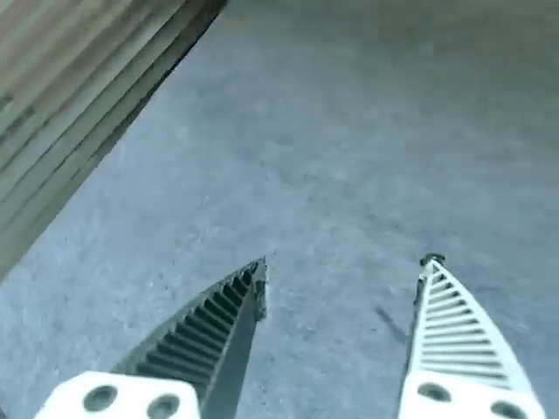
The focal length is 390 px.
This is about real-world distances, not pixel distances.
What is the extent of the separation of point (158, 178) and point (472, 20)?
32.1 centimetres

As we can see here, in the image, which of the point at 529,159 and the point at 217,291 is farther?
the point at 529,159

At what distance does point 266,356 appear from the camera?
0.986 ft

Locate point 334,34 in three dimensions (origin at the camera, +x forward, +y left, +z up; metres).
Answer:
(0.384, -0.054, 0.170)

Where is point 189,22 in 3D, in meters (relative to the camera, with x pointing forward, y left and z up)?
(0.454, 0.103, 0.215)

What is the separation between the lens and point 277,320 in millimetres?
307

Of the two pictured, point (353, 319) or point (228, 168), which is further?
point (228, 168)

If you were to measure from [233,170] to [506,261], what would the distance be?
230 millimetres

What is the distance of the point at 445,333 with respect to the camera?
0.088m

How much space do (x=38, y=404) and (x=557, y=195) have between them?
1.456 ft

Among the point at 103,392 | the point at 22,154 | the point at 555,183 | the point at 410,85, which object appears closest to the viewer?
the point at 103,392

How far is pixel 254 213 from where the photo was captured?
34.2cm

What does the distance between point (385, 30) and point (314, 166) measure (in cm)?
15.0

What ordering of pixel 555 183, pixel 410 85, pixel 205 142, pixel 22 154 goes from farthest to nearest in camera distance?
pixel 22 154 → pixel 205 142 → pixel 410 85 → pixel 555 183

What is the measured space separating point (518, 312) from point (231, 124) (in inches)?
11.07

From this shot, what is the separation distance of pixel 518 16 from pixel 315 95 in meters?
0.187

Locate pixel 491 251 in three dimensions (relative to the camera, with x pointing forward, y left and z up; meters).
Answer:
(0.285, -0.153, -0.030)

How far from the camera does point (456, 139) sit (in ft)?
1.048

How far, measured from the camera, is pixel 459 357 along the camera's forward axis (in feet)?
0.268

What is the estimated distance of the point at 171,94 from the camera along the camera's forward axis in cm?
41.1

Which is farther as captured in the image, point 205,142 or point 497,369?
point 205,142

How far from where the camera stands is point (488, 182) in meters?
0.302

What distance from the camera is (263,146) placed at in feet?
1.188
